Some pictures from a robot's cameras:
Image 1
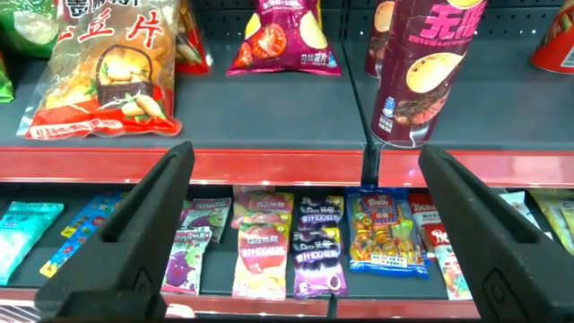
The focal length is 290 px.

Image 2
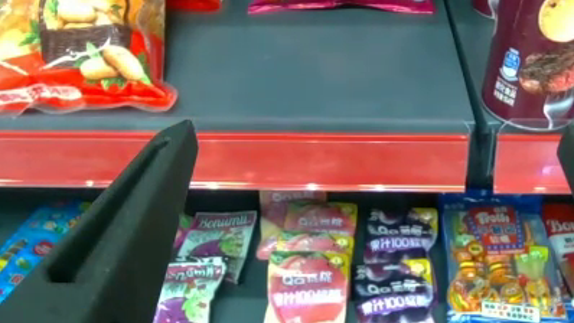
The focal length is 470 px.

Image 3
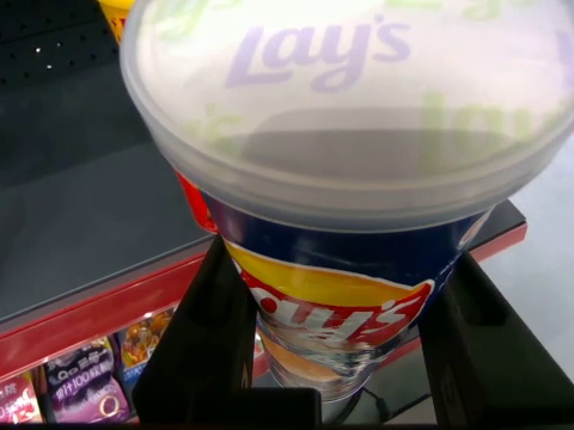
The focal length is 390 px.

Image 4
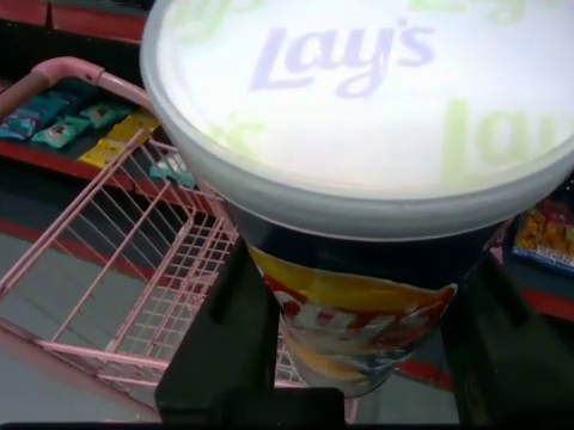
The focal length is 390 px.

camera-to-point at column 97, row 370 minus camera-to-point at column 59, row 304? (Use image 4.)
-92.7cm
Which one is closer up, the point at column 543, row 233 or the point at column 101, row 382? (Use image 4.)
The point at column 101, row 382
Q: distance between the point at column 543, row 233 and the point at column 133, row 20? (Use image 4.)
88.5cm
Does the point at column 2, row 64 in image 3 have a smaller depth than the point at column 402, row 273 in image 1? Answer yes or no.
Yes
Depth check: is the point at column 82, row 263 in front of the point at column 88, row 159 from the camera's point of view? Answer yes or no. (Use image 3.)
Yes
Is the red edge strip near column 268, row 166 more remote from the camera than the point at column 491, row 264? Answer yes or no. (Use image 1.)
Yes
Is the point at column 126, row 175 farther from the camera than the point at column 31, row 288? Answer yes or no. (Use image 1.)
No
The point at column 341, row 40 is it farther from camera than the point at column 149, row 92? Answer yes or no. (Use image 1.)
Yes
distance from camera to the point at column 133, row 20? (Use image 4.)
68.3cm
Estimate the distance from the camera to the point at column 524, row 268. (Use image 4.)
76.0cm
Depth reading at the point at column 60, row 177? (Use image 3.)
38.4cm
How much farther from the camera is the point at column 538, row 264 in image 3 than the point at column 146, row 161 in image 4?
19.7cm
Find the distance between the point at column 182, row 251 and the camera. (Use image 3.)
32.4cm
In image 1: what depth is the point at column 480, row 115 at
33.4cm
